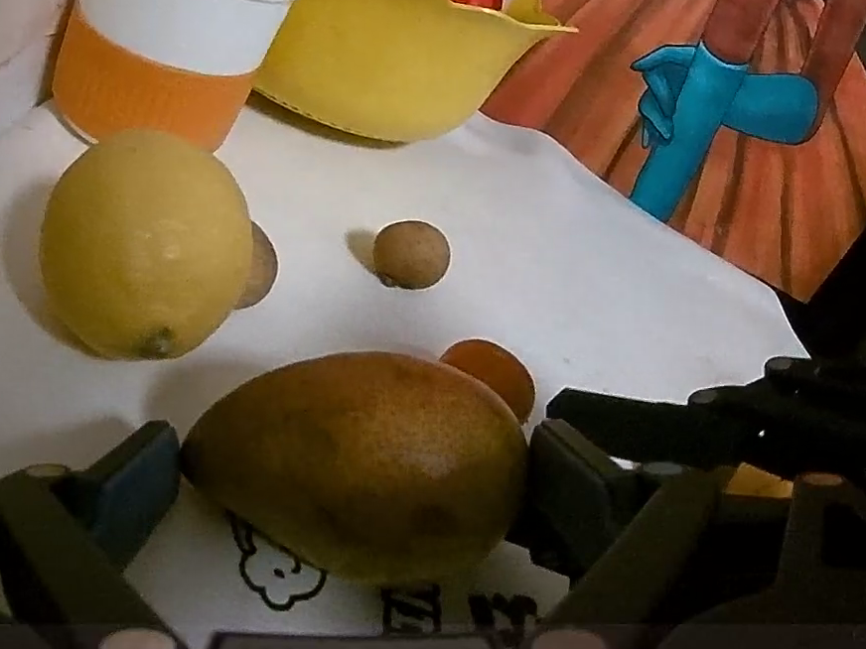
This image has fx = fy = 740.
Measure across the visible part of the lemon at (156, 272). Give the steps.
Physical size ≈ 5.4 cm
Edge pixels: (72, 163), (207, 338)
Size in pixels = √((207 - 72)² + (338 - 163)²) = 221 px
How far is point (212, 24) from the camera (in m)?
0.24
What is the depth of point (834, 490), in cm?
8.7
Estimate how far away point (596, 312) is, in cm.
34.6
